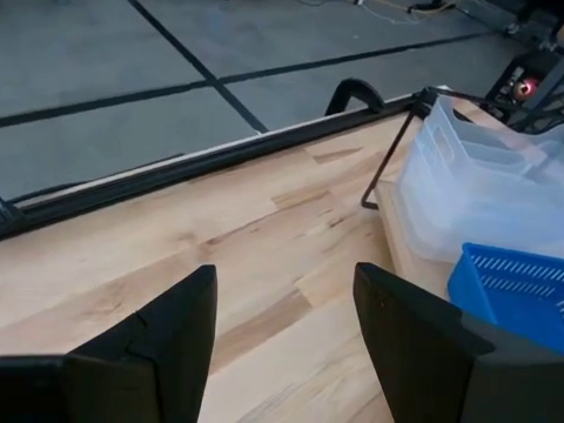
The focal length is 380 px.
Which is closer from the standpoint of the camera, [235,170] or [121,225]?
[121,225]

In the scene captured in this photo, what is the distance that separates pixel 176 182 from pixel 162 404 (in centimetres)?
43.9

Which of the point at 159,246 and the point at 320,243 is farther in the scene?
the point at 320,243

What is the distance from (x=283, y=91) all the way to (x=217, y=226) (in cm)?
216.9

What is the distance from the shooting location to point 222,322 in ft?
1.219

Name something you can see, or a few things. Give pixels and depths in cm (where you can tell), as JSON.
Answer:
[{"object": "blue basket", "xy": [529, 287], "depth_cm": 40.7}, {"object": "clear baskets", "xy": [494, 178]}]

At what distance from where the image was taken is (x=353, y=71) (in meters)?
2.952

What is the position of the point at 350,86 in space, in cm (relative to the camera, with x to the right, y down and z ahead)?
(12.4, -23.0, 71.2)

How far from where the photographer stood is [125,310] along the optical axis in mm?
350

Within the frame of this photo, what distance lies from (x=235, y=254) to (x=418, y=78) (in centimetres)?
320.2

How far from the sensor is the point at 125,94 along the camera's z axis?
199.9 cm

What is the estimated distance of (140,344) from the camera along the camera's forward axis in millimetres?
60

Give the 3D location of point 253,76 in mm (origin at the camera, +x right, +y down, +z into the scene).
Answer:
(-194, -880, 2489)

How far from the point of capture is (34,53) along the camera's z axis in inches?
80.27

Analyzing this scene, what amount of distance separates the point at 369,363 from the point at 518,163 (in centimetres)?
29.1

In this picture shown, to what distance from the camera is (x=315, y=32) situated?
3.276 metres

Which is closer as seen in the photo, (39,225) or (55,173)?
(39,225)

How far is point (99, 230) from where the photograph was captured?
40.0cm
